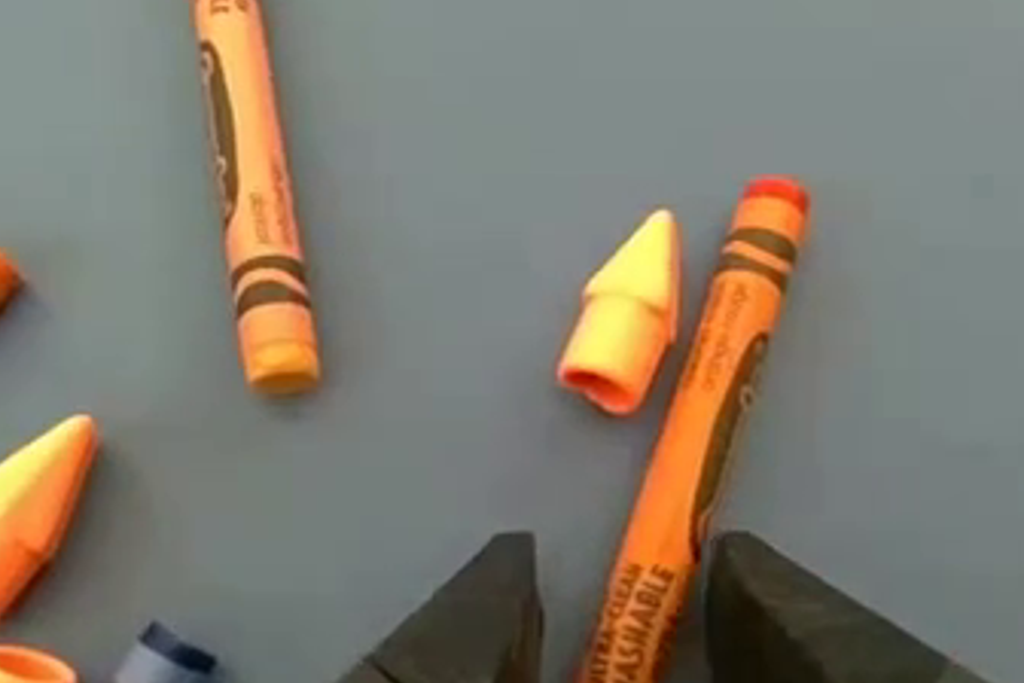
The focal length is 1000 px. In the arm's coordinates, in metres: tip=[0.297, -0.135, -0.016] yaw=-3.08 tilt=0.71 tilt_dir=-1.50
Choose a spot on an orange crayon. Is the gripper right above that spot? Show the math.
Orange crayon: pixel (659, 507)
Spot straight below the gripper: (621, 595)
Error right in the image ≈ 0.005 m
Error up in the image ≈ 0.010 m
Image right, in the arm's axes = (cos(yaw), sin(yaw)) = (cos(-3.08), sin(-3.08)) = (-0.998, -0.062)
Image up, in the arm's axes = (-sin(yaw), cos(yaw)) = (0.062, -0.998)
Move = error right · image right + error up · image up = 0.005 · (-0.998, -0.062) + 0.010 · (0.062, -0.998) = (-0.004, -0.010) m
Goal = tip + move = (0.297, -0.135) + (-0.004, -0.010) = (0.293, -0.145) m
Distance to move = √((-0.004)² + (-0.010)²) = 0.011 m
Lined up (within 0.02 m)? 0.011 < 0.02, so yes
